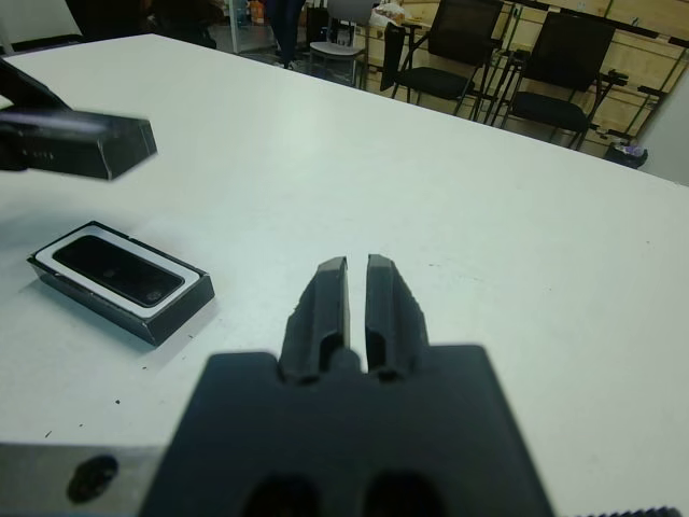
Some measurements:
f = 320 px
Is the box small enough across to fit a 10 centimetres opening?
A: No
B: Yes
Answer: B
Work out how far the box is from the camera's viewpoint.
A: 18.6 centimetres
B: 34.3 centimetres
Answer: A
